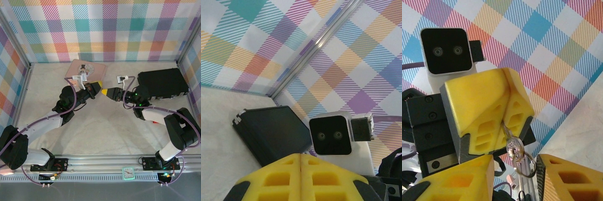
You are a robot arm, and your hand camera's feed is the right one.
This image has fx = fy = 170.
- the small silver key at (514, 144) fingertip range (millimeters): 11
